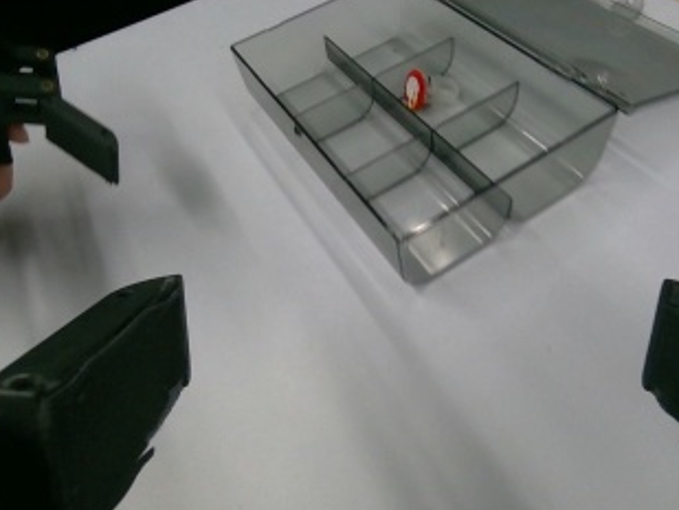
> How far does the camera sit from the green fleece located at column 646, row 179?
I don't see a green fleece.
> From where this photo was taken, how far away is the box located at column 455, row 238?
approximately 0.211 meters
